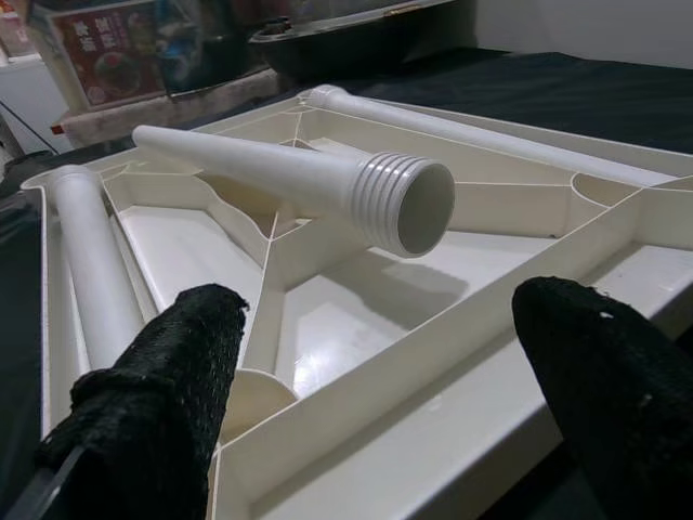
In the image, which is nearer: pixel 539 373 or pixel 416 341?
pixel 539 373

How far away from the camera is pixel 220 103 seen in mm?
1008

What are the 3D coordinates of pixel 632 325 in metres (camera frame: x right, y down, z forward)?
(0.045, 0.010, 0.071)

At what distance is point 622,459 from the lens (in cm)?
6.6

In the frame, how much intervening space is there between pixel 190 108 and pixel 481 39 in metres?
0.63

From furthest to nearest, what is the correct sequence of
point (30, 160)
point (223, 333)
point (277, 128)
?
point (30, 160) > point (277, 128) > point (223, 333)

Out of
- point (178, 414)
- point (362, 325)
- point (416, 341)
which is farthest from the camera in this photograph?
point (362, 325)

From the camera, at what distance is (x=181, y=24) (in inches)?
37.76

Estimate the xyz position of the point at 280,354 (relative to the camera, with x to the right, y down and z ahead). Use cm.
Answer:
(-3.3, 4.2, 20.3)

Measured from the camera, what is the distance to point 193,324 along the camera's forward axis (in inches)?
3.10

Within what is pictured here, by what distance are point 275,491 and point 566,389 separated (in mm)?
99

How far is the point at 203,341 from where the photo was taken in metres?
0.08

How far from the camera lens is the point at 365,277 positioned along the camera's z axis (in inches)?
9.53

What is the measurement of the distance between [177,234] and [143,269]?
1.96 inches

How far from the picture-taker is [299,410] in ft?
0.45

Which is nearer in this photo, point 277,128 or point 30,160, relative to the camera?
point 277,128

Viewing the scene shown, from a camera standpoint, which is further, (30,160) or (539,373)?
(30,160)

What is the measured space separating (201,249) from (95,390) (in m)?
0.25

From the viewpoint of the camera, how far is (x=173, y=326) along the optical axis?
0.08 meters

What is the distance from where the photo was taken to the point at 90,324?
0.701 feet

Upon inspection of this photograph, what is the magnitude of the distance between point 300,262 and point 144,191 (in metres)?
0.21

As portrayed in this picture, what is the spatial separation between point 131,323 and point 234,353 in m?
0.15

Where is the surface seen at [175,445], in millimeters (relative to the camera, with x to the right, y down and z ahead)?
(-25, 26, 63)
